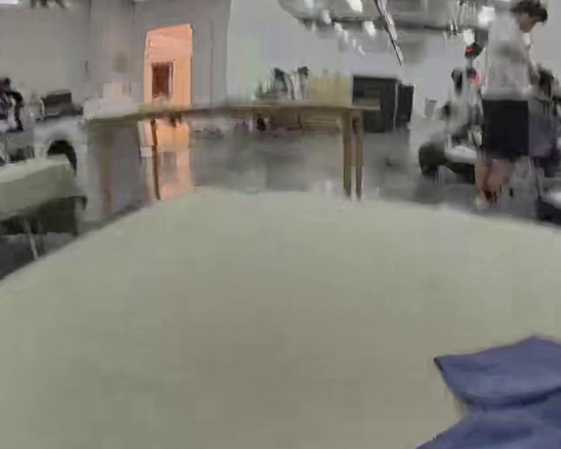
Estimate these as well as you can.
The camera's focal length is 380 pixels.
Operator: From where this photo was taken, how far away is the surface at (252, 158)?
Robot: 517.9 cm
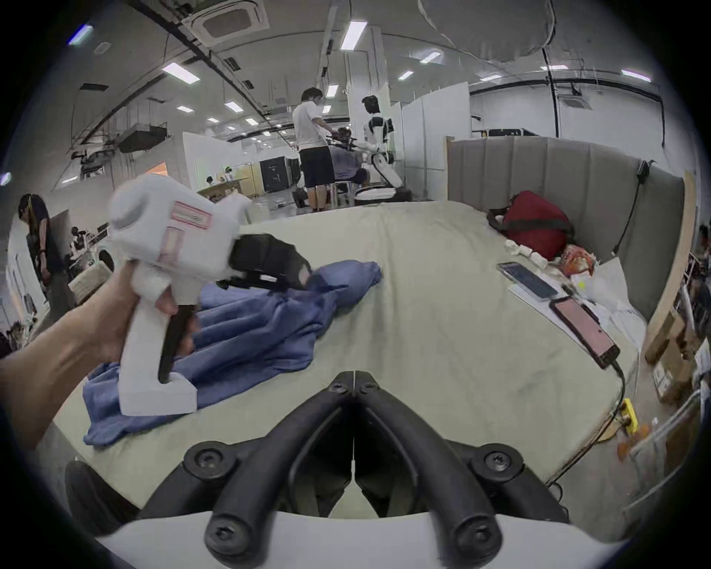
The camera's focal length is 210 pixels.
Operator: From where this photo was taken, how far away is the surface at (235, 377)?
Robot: 21.6 cm
